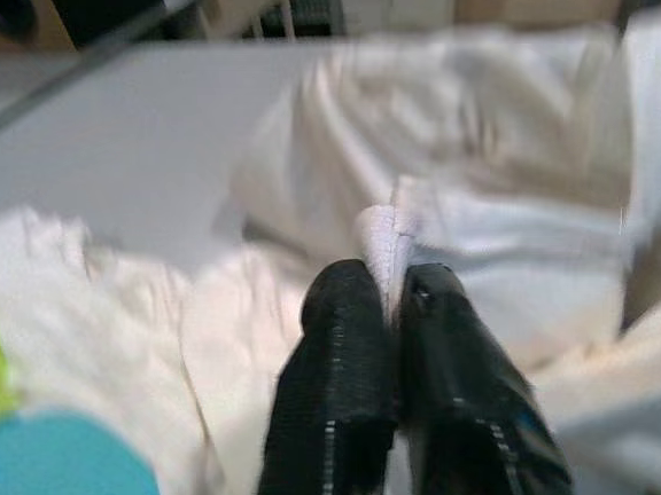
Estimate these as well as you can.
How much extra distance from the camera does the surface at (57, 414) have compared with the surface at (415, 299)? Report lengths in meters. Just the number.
0.142
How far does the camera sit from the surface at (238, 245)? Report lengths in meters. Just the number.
0.383
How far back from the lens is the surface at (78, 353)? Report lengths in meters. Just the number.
0.271
